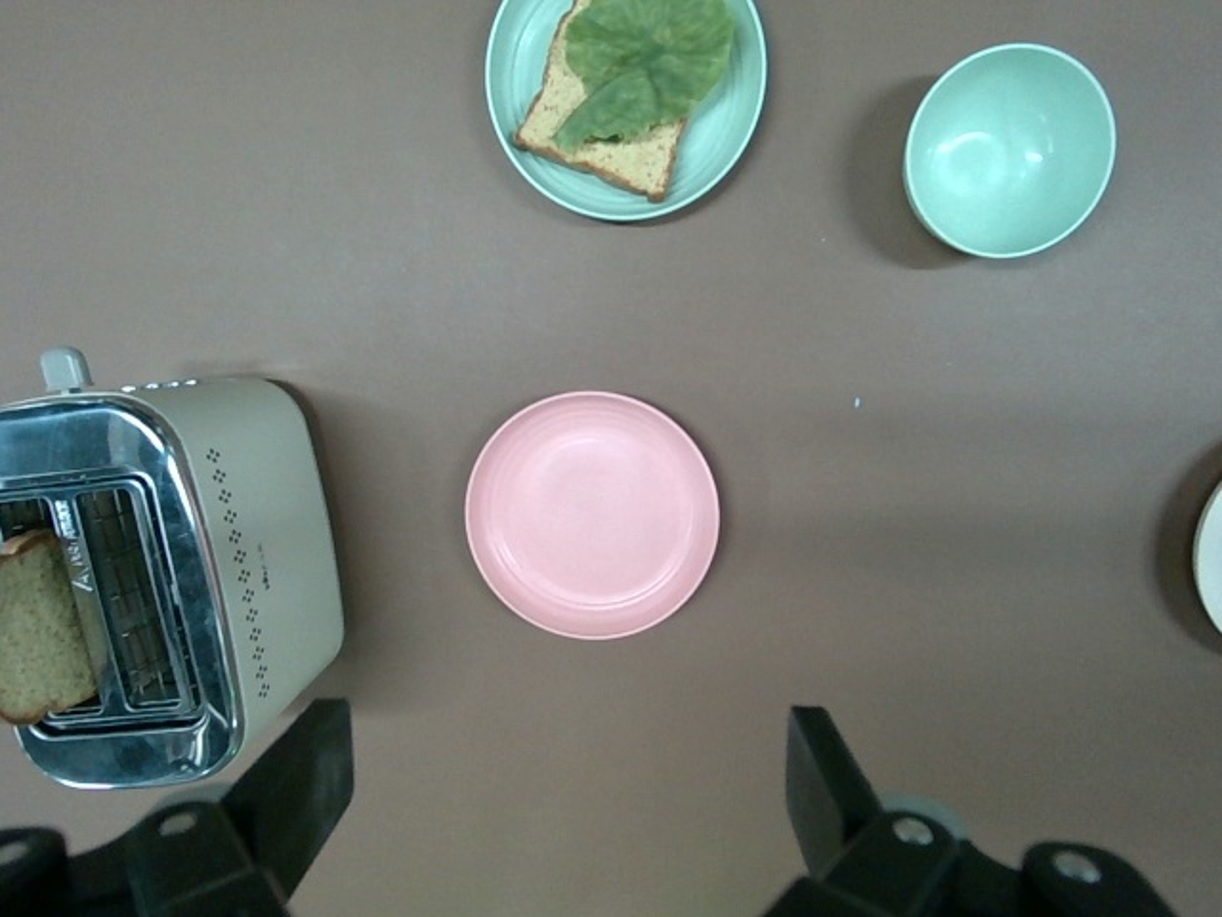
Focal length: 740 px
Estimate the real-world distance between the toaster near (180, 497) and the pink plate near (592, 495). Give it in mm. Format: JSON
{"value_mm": 288}

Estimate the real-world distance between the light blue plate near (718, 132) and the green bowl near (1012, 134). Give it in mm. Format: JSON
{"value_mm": 206}

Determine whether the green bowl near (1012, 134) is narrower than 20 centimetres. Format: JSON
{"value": true}

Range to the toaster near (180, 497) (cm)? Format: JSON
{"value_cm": 43.0}

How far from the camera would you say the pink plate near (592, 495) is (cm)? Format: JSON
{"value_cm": 59.5}

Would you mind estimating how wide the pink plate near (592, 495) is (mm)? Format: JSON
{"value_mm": 200}

